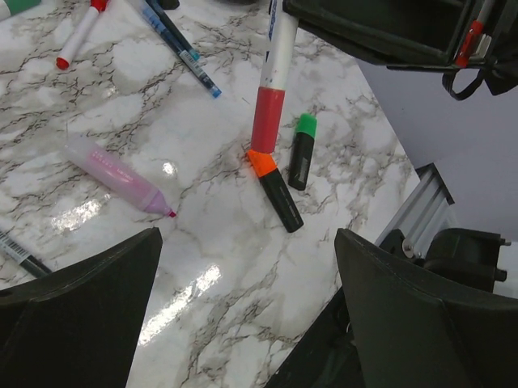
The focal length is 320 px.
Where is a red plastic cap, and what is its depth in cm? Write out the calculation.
Pixel: (267, 121)
Edges: (261, 152), (272, 89)
Apparent span = √((272 - 261)² + (152 - 89)²) = 64 px
Real span ≈ 2.9 cm
Distance = focal length × real span / apparent span = 320 × 2.9 / 64 = 14.5 cm
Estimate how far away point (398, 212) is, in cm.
51.5
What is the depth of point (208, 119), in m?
0.342
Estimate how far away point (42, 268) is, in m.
0.218
